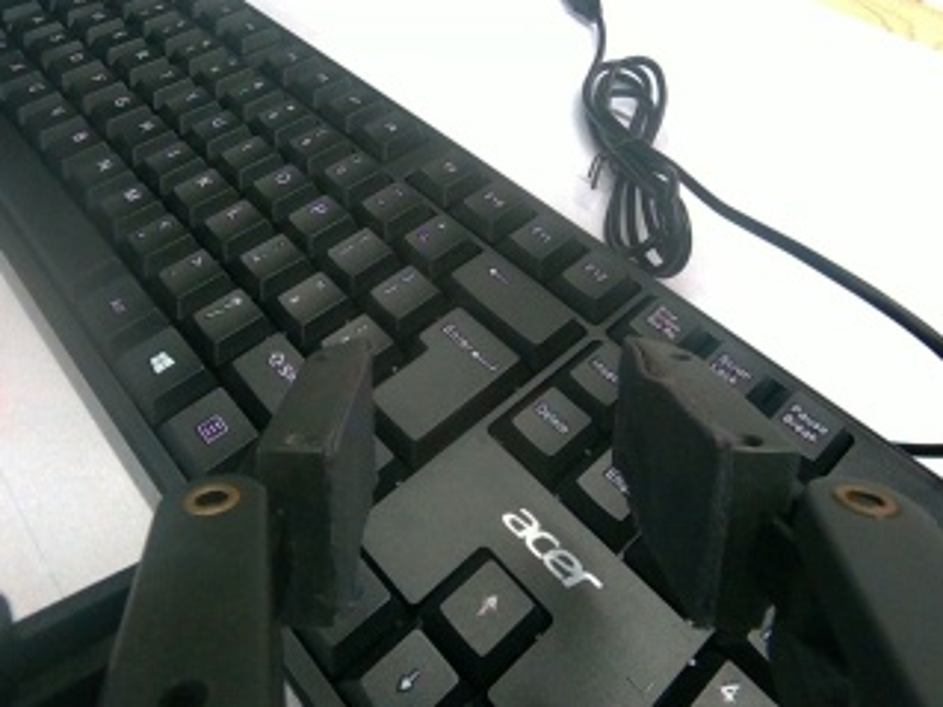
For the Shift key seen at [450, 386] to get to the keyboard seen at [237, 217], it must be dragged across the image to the left.
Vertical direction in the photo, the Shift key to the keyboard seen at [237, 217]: up.
